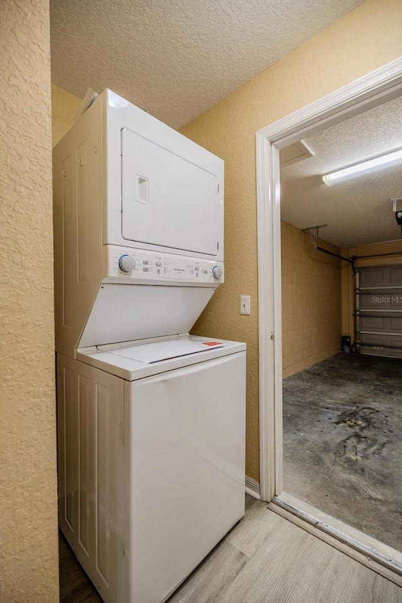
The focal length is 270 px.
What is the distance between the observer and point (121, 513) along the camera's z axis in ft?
3.06

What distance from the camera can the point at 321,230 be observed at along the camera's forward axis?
482cm

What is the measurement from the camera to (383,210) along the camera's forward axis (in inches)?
150

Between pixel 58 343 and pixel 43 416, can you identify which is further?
pixel 58 343

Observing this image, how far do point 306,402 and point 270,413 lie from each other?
6.48ft

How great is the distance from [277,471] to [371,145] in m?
2.61

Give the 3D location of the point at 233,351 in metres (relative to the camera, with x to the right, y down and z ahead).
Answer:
(0.16, 0.25, 1.35)

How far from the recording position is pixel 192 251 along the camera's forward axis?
4.28 ft

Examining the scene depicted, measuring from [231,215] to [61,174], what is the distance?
0.98 m

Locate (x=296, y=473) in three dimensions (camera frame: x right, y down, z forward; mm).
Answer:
(660, 1191, 1858)

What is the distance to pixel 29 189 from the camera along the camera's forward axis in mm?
737

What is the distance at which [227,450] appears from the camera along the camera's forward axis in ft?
4.29

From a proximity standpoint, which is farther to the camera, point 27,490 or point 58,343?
point 58,343

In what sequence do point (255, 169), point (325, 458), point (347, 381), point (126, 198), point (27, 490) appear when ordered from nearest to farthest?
point (27, 490) → point (126, 198) → point (255, 169) → point (325, 458) → point (347, 381)

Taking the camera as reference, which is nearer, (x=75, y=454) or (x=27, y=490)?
(x=27, y=490)

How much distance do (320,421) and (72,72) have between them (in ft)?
11.2

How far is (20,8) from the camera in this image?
709mm

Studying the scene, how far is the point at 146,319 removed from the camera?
130 centimetres

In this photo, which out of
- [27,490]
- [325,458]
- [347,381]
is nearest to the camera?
[27,490]

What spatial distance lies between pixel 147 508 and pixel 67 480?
0.57 m

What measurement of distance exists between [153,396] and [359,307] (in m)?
6.63

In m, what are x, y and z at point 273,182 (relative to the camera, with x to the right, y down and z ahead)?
(0.43, -0.71, 1.57)

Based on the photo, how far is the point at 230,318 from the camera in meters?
1.73
